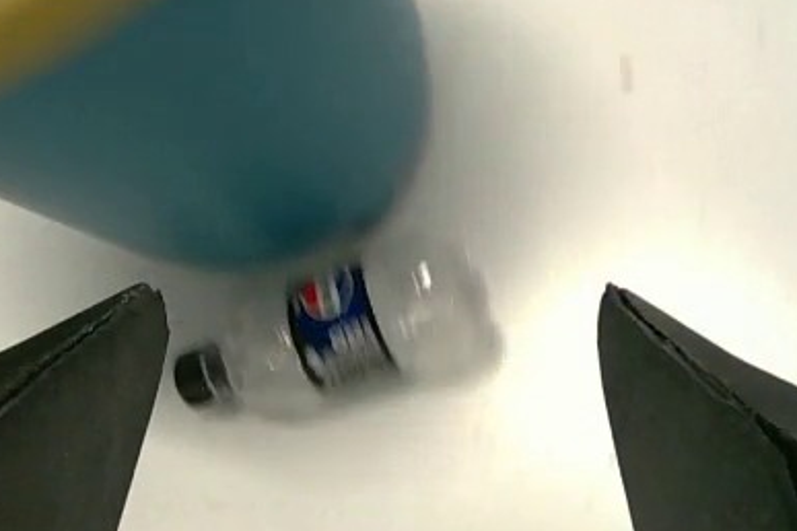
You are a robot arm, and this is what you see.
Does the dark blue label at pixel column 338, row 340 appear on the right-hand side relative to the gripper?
nope
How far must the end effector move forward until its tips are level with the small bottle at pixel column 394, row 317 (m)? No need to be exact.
around 0.11 m
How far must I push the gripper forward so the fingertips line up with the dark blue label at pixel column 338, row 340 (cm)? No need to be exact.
around 11 cm
